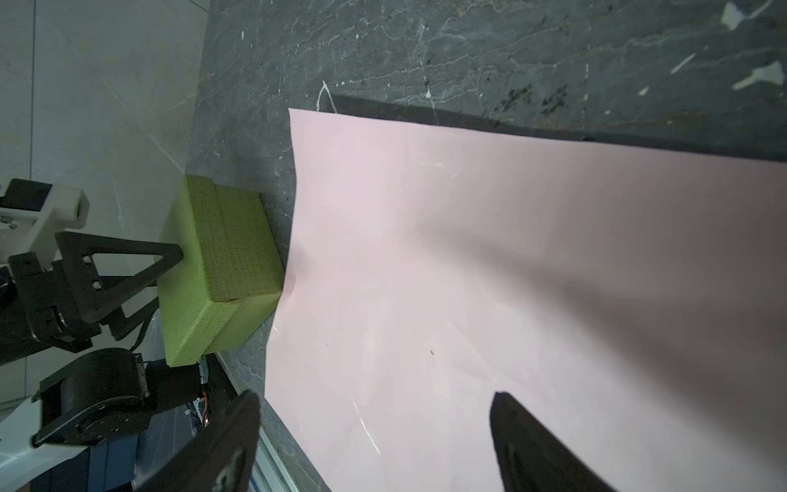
Question: Distance of the paper at pixel (564, 274) from the gripper fingertips? Answer in centimeters.
Answer: about 10.6 centimeters

